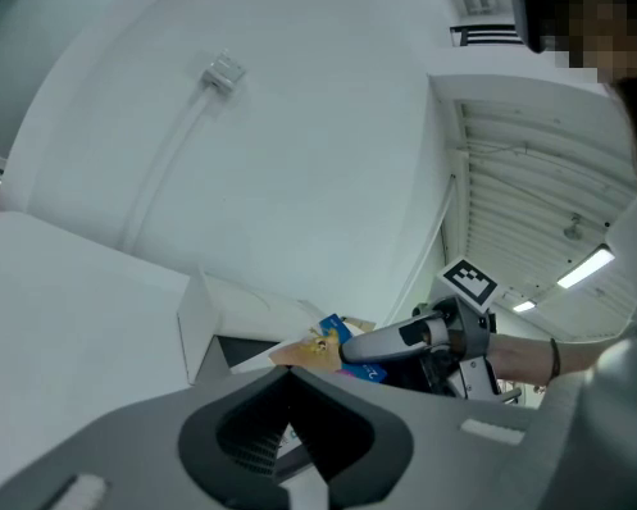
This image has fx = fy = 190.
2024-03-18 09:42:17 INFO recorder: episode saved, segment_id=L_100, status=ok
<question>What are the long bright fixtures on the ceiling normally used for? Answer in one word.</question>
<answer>Lighting</answer>
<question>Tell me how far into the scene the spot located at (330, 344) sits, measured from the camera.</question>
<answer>roughly 7.4 inches</answer>
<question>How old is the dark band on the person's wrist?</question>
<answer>The photo doesn't show how old the wristband is.</answer>
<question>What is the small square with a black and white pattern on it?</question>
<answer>It is a printed visual marker, like the tags that cameras use for tracking.</answer>
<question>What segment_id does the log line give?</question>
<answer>L_100</answer>
